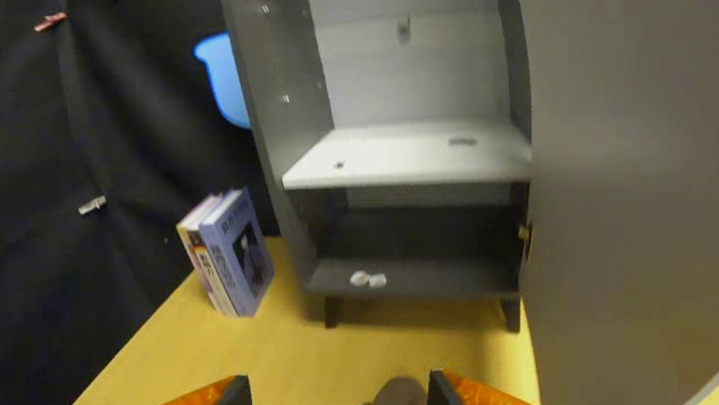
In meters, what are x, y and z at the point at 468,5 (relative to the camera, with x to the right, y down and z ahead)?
(0.217, -0.443, 0.594)

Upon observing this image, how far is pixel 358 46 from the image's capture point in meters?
0.677

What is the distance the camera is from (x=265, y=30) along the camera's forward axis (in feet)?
1.638

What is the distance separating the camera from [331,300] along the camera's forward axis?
656 mm

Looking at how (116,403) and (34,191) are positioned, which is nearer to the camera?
(116,403)

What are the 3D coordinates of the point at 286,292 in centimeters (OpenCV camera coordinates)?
(-16.6, 23.7, 80.5)

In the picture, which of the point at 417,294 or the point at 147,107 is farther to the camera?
the point at 147,107

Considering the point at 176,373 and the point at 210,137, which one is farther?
the point at 210,137

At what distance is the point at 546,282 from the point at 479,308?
32.7cm

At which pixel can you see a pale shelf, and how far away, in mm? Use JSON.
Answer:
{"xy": [412, 154], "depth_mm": 536}

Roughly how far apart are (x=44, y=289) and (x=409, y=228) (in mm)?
948

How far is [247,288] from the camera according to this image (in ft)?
2.334

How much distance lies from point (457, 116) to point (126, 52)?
880 millimetres

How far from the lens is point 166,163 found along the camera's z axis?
89.1cm

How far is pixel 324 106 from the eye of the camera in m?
0.715

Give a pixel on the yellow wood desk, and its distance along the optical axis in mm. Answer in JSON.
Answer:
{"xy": [287, 370], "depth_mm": 566}

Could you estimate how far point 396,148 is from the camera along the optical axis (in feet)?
1.876

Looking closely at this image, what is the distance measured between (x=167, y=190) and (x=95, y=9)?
0.698 metres

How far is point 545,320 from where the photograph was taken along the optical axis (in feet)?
1.202
